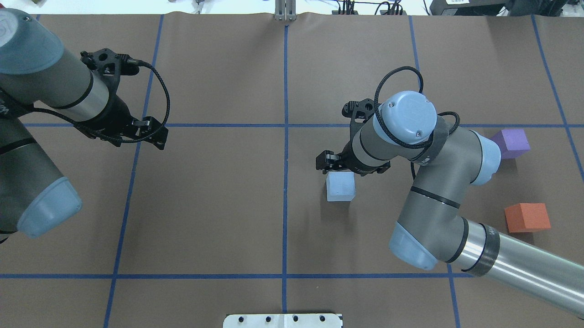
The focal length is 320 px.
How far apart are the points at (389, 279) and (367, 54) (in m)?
0.66
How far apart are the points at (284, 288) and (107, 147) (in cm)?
60.0
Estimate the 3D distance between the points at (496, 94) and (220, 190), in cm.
84.1
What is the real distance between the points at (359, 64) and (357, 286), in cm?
63.6
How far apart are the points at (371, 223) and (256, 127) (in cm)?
40.3
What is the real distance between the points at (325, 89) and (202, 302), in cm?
65.5
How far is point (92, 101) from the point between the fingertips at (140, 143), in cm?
20.4
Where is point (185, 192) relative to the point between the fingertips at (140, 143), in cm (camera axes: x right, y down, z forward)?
3.3, 11.4, 17.6
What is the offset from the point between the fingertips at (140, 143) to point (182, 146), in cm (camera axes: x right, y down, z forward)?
0.9, -0.5, 22.1
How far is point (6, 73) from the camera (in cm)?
36.0
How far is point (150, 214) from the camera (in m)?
0.80
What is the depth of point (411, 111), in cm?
43.9
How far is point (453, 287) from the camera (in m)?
0.76
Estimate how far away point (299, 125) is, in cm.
90.0
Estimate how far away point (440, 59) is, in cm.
98.2
